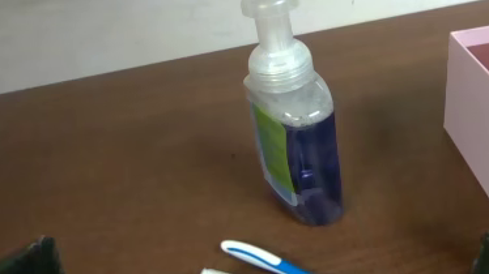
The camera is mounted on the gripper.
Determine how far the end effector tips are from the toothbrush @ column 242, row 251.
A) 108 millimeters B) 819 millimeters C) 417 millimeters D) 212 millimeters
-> D
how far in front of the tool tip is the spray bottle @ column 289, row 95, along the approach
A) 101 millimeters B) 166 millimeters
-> B
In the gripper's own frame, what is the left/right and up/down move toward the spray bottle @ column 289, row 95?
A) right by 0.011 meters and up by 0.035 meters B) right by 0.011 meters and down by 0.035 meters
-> B
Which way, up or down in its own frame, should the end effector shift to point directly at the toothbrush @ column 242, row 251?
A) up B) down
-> B
